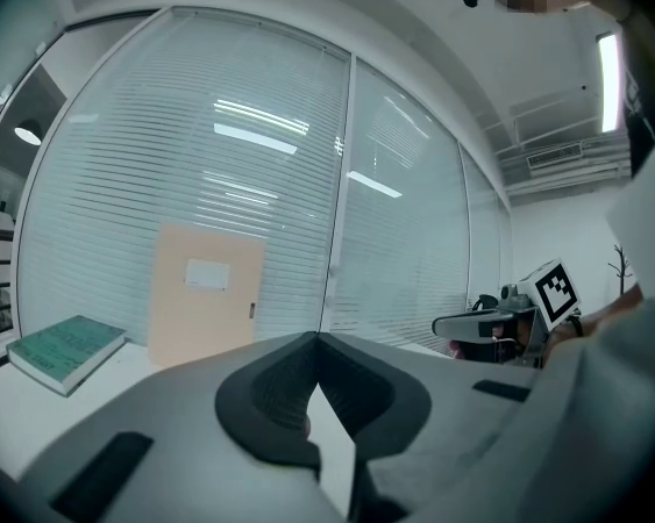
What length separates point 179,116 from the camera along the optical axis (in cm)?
32.1

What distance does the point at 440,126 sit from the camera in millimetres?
995

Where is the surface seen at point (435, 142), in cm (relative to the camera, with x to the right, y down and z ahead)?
(73.3, -77.6, 91.9)

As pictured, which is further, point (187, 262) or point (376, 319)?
point (376, 319)

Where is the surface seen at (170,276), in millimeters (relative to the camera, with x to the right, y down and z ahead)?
(-323, 36, 287)

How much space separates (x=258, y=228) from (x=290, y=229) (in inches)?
3.58

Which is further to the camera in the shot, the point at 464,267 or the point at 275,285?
the point at 464,267

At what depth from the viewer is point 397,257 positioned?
0.696m

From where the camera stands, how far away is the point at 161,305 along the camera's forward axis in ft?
0.915

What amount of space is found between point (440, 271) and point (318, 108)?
963 millimetres

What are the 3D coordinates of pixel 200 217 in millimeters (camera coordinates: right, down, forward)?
(-329, -109, 383)

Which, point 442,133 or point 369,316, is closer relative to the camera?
point 369,316

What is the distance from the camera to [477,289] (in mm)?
1163

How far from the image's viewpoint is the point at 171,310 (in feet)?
0.948

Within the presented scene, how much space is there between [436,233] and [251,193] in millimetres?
890

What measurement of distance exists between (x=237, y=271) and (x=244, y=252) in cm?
4.4

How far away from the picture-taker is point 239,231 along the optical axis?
0.432 meters

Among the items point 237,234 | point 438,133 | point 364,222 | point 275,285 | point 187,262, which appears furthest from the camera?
point 438,133

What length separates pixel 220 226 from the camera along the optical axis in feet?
1.342

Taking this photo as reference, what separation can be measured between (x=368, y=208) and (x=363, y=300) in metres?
0.335

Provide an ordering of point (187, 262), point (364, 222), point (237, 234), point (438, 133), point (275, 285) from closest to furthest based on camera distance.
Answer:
point (187, 262) < point (237, 234) < point (275, 285) < point (364, 222) < point (438, 133)

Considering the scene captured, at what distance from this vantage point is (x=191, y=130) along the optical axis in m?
0.346

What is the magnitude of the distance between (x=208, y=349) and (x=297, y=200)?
460 mm
